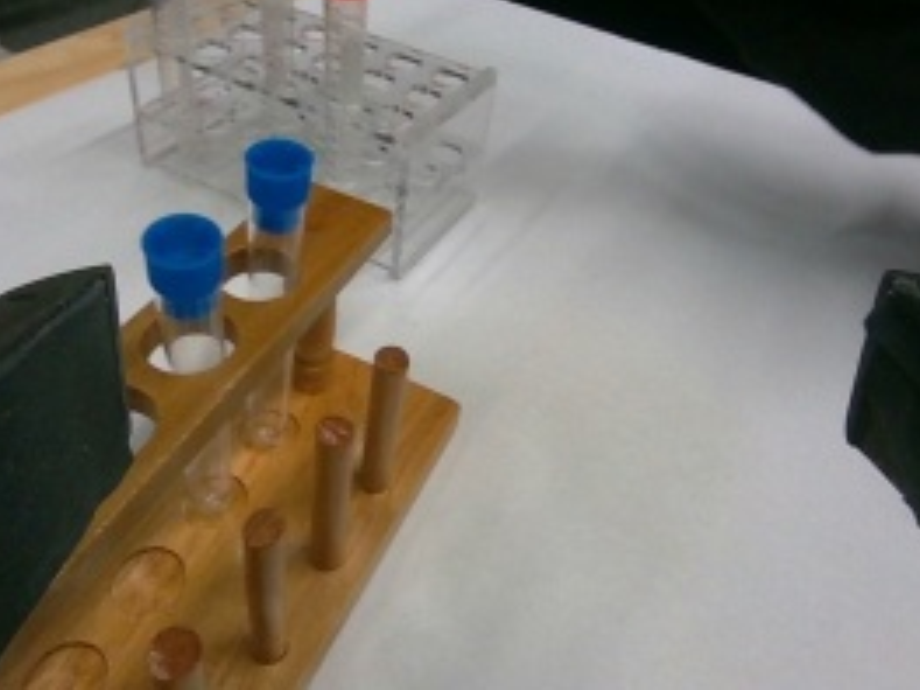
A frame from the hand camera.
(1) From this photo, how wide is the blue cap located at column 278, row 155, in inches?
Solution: approximately 0.6 inches
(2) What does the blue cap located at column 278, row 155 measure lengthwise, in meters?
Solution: approximately 0.022 meters
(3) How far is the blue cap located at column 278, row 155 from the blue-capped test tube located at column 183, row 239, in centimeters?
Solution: approximately 3.8 centimeters
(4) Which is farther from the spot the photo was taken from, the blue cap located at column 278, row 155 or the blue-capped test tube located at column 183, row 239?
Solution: the blue cap
